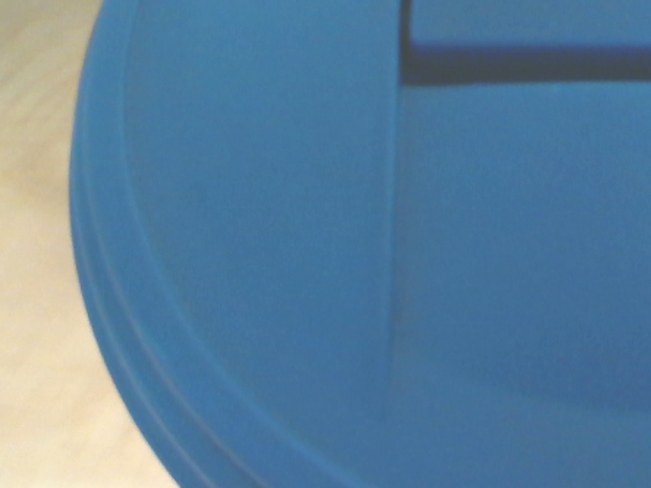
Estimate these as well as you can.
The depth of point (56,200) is 39.9 centimetres.
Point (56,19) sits 43.2 centimetres from the camera.
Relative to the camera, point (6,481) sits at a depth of 35.8 centimetres.
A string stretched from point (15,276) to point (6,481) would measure 8.6 centimetres.
